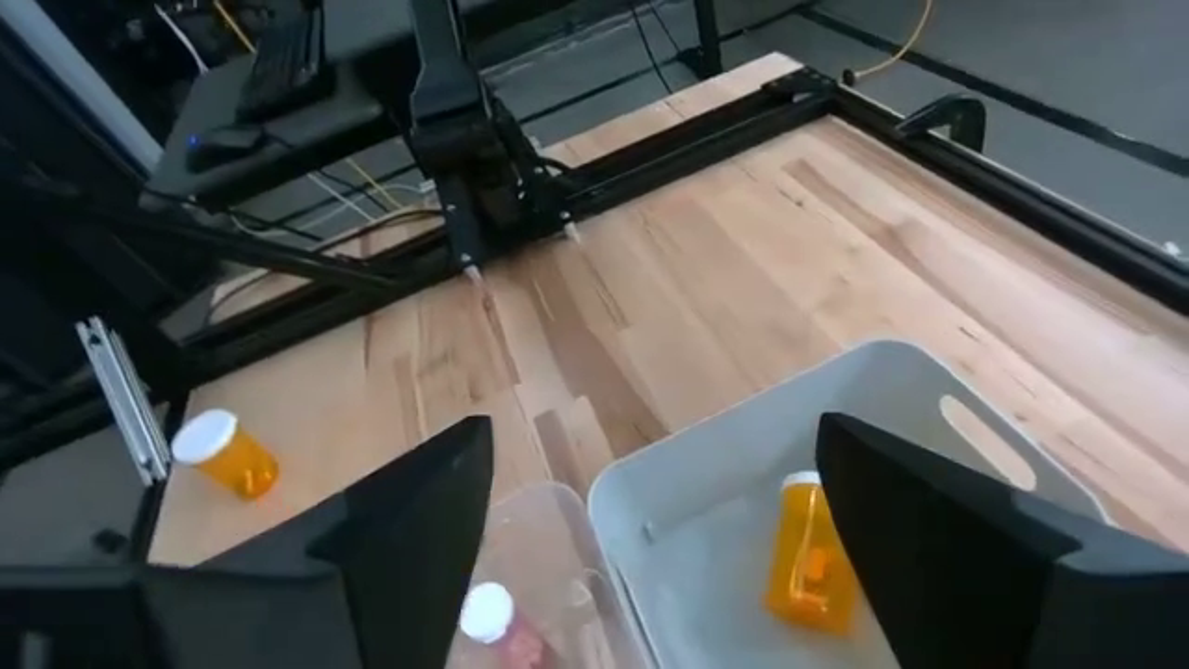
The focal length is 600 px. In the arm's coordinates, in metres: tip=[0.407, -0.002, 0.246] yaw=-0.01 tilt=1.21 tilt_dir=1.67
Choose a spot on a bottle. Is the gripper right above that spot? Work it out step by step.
Bottle: at (810, 595)
Where the gripper would land: below the image
Error right in the image ≈ 0.030 m
Error up in the image ≈ 0.066 m
Image right, in the arm's axes = (cos(yaw), sin(yaw)) = (cos(-0.01), sin(-0.01)) = (1.000, -0.010)
Image up, in the arm's axes = (-sin(yaw), cos(yaw)) = (0.010, 1.000)
Move = error right * image right + error up * image up = 0.030 * (1.000, -0.010) + 0.066 * (0.010, 1.000) = (0.031, 0.066) m
Goal = tip + move = (0.407, -0.002) + (0.031, 0.066) = (0.438, 0.064) m
Distance to move = sqrt(0.031^2 + 0.066^2) = 0.073 m
Lined up (within 0.02 m)? 0.073 >= 0.02, so no
